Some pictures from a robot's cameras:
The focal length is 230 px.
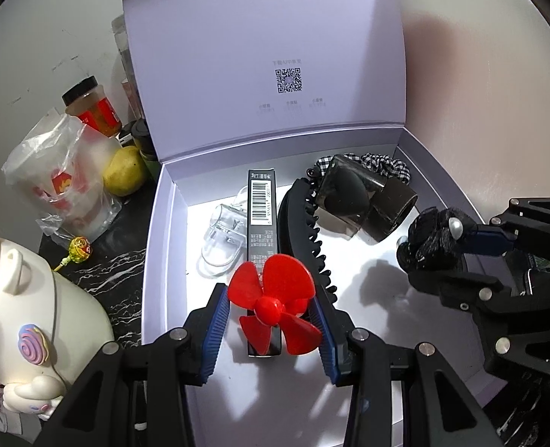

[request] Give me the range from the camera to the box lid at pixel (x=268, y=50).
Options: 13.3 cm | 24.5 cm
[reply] 13.3 cm
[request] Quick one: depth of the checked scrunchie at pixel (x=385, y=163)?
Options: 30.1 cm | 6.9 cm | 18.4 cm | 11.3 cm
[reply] 18.4 cm
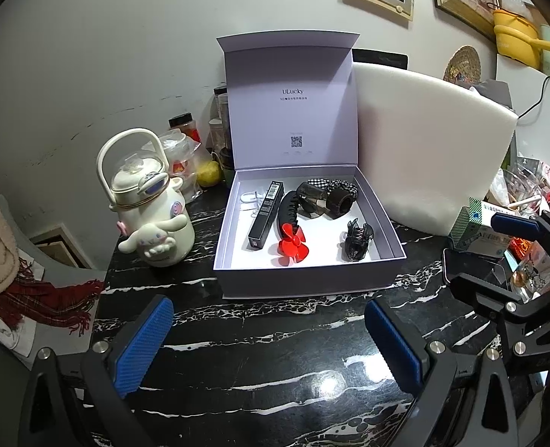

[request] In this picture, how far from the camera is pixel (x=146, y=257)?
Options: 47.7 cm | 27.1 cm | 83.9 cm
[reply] 27.1 cm
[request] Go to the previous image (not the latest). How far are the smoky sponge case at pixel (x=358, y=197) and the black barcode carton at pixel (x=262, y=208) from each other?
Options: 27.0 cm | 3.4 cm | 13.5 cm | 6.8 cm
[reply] 6.8 cm
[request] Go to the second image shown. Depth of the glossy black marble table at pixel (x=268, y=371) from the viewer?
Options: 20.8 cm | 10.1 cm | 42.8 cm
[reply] 20.8 cm
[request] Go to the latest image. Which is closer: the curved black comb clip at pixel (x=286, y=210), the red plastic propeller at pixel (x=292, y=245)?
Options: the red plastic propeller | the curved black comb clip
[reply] the red plastic propeller
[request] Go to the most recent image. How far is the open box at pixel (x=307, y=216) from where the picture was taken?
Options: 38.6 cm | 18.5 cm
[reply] 38.6 cm
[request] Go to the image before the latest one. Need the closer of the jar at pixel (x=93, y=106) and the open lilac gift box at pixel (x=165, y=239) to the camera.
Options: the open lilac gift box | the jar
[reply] the open lilac gift box
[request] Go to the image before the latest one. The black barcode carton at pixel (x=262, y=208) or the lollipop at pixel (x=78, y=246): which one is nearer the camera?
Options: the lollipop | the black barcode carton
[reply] the black barcode carton
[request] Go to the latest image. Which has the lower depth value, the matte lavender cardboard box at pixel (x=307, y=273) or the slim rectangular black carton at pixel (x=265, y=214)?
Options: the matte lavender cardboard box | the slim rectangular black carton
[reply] the matte lavender cardboard box
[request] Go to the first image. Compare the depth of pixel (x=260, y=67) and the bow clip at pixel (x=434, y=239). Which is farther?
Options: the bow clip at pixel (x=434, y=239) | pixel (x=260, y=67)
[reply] pixel (x=260, y=67)
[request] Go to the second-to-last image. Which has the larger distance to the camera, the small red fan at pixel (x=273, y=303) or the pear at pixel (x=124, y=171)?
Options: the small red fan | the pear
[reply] the pear
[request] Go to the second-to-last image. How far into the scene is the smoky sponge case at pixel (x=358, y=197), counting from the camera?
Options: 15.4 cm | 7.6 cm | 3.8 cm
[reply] 15.4 cm
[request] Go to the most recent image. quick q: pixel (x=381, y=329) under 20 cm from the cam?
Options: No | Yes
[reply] Yes
